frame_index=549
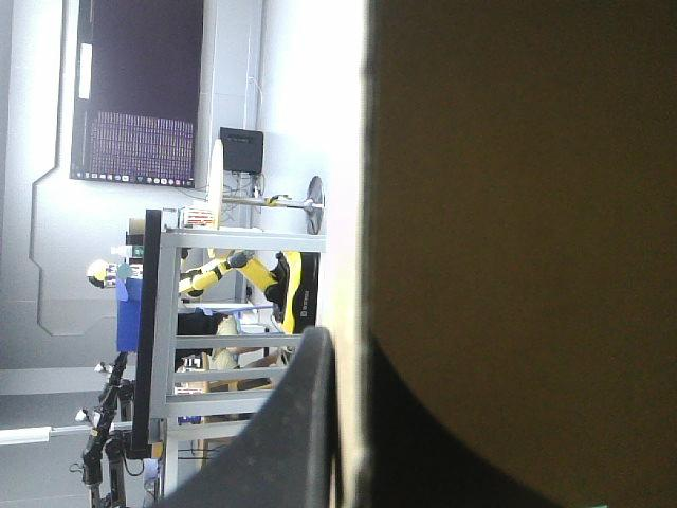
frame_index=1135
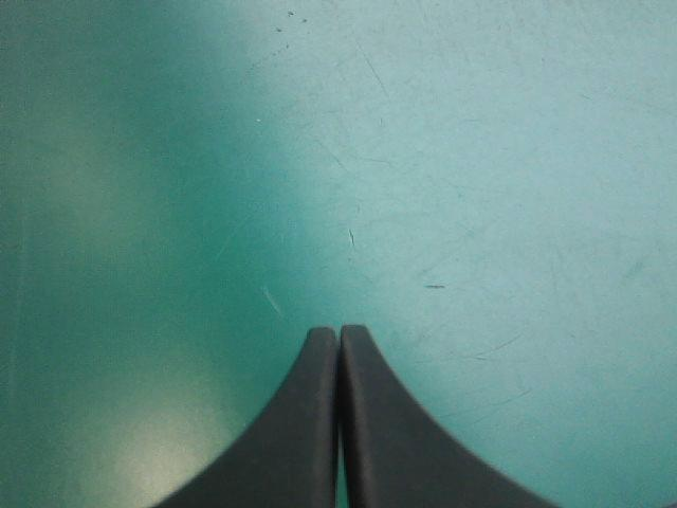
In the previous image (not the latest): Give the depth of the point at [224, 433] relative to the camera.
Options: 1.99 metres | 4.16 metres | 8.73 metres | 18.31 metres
1.99 metres
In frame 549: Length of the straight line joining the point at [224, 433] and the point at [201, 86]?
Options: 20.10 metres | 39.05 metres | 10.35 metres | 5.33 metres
5.33 metres
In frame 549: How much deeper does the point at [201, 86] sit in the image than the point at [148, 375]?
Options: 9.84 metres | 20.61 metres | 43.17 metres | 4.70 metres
4.70 metres
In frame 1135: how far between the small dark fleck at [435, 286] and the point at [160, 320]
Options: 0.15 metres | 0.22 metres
0.15 metres
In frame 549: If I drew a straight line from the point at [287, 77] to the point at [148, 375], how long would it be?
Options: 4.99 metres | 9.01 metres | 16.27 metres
4.99 metres
